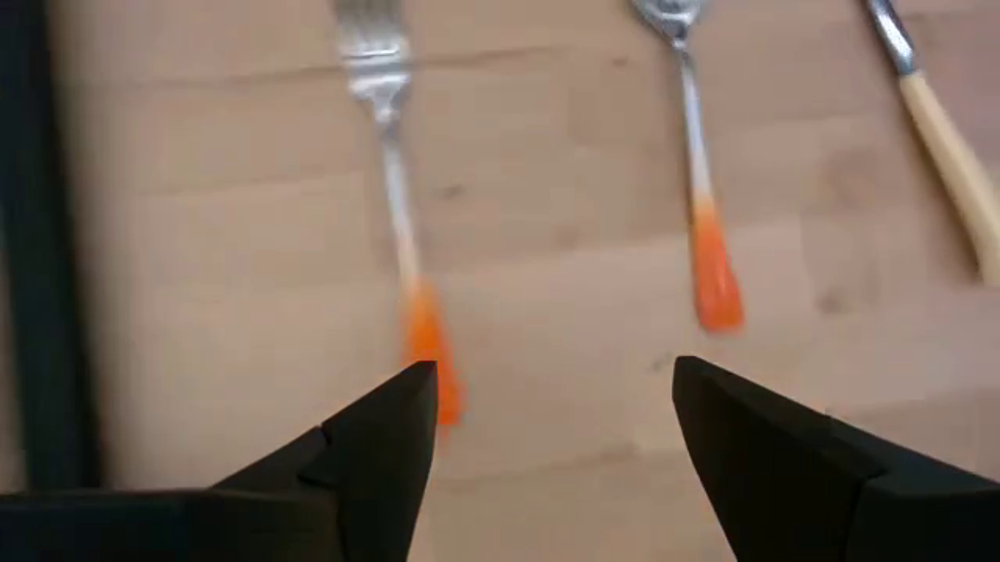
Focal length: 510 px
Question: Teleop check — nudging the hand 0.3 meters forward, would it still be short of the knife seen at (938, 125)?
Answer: no

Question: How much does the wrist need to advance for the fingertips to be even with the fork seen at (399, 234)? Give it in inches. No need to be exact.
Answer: roughly 5 inches

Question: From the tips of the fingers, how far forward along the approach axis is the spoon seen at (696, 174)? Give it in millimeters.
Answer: roughly 145 millimeters

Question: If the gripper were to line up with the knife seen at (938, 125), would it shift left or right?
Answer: right

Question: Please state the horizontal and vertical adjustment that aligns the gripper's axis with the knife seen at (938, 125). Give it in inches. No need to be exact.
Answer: right: 8 inches; up: 2 inches

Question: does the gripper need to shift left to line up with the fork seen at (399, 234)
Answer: yes

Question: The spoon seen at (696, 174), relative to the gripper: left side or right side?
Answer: right

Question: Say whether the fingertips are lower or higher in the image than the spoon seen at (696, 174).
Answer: lower

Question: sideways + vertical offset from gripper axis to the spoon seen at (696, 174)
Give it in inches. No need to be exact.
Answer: right: 3 inches; up: 1 inch

